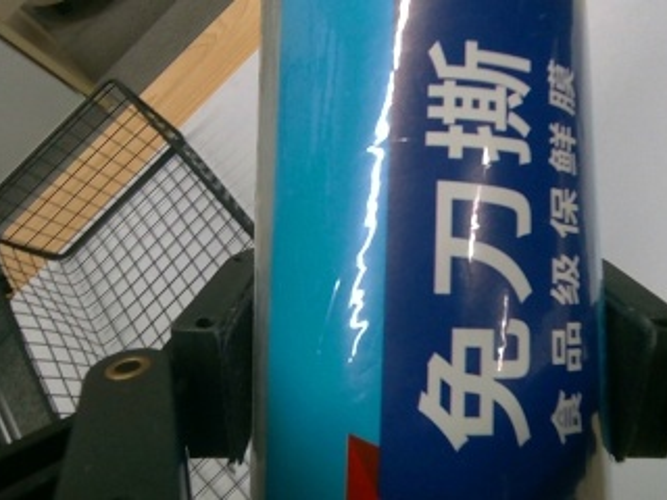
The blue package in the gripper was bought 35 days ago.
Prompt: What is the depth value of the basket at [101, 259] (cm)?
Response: about 38.1 cm

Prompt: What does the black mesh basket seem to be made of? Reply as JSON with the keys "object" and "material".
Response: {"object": "black mesh basket", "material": "metal wire"}

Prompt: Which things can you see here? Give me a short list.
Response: Blue cling film package, black wire basket, black gripper jaws

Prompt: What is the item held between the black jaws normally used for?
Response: Wrapping and covering food

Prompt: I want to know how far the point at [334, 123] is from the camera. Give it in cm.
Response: about 6.2 cm

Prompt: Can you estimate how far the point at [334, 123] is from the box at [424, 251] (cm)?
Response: about 2.1 cm

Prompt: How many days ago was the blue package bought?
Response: 35 days ago

